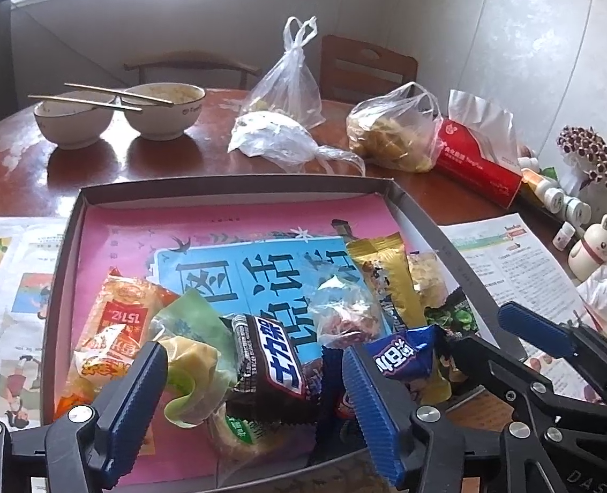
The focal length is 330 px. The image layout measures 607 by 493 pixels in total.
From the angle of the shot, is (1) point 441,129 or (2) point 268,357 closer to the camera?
(2) point 268,357

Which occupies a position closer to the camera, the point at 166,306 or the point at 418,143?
the point at 166,306

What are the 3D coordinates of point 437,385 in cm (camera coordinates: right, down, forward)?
(8.4, 8.3, 17.8)

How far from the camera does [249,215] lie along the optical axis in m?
0.282

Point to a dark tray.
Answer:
(435, 238)

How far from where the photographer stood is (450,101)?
0.479 m

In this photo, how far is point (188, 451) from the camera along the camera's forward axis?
0.432 feet

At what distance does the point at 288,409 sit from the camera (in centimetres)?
12.9

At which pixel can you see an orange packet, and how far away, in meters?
(119, 323), 0.151 meters

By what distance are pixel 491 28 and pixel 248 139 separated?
3.325ft

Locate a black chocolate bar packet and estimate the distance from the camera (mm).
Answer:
(270, 367), 137 mm

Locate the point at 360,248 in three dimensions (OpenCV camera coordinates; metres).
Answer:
(0.036, 0.001, 0.206)

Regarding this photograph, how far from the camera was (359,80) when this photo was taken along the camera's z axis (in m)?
1.109

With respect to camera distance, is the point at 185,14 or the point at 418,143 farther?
the point at 185,14

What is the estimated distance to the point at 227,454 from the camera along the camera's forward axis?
122 millimetres

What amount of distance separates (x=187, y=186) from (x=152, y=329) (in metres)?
0.144

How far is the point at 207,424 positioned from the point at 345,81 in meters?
1.197

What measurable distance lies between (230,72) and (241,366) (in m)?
1.207

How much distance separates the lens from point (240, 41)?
3.487 ft

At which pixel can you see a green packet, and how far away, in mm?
(189,351), 139 mm

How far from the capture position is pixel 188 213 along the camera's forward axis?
0.264 metres
